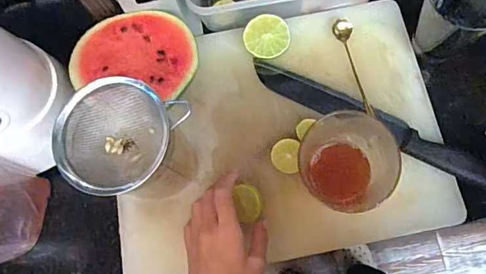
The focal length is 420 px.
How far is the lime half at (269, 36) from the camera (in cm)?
53.2
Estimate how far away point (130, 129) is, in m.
0.345
